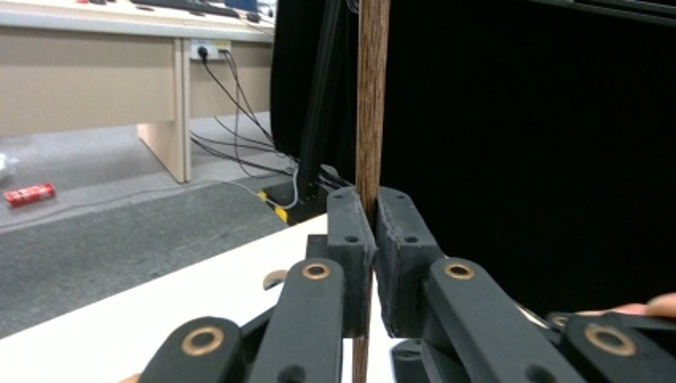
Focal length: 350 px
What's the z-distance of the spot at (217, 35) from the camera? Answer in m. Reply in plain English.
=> About 1.40 m.
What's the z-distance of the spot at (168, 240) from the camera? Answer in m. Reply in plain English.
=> About 1.35 m.
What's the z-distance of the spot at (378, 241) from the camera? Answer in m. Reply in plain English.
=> About 0.10 m.
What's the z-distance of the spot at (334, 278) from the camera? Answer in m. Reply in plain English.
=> About 0.07 m.
